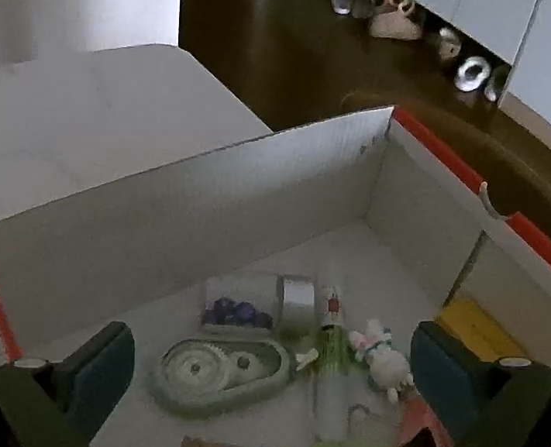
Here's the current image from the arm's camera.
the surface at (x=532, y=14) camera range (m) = 1.735
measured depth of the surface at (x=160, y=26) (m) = 1.310
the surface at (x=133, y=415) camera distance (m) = 0.322
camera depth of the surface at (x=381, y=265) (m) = 0.427
